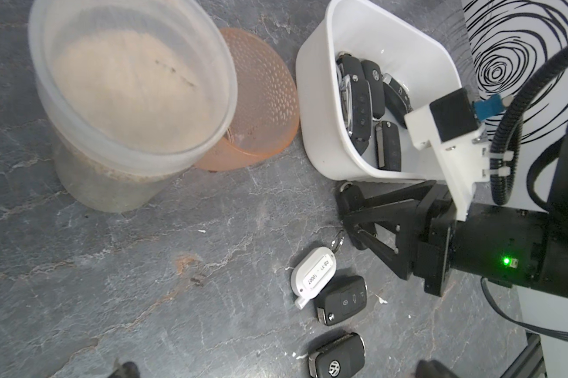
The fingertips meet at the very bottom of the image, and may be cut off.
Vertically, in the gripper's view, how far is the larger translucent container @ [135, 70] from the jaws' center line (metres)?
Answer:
Moving 0.083 m up aligns it.
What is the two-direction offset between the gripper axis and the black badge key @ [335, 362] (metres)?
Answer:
The alignment correction needed for the black badge key @ [335, 362] in gripper coordinates is 0.052 m right and 0.147 m down.
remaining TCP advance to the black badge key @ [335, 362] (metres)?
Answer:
The black badge key @ [335, 362] is 0.115 m ahead.
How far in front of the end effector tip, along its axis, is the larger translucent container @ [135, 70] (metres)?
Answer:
Approximately 0.043 m.
